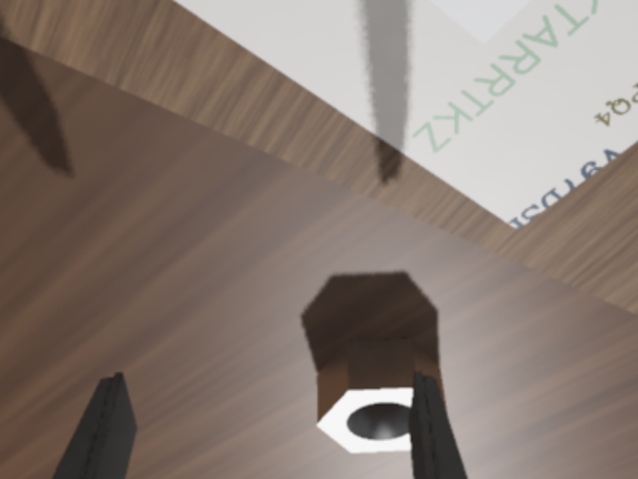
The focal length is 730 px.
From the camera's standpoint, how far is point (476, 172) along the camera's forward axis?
0.130 meters

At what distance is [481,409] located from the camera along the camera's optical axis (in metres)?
0.189

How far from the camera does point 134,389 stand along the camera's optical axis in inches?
7.08

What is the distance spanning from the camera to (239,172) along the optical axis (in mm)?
132

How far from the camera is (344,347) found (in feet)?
0.546

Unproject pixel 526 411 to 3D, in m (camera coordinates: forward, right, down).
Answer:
(0.190, 0.054, 0.045)

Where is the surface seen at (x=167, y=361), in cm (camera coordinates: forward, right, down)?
(17.2, -3.5, 2.8)

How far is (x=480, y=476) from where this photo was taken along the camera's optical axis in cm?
21.4

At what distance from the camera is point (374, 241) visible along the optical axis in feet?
0.474

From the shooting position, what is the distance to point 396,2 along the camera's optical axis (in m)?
0.107

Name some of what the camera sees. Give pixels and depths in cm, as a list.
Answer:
- nut (368, 383): 15.9 cm

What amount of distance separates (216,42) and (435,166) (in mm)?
43
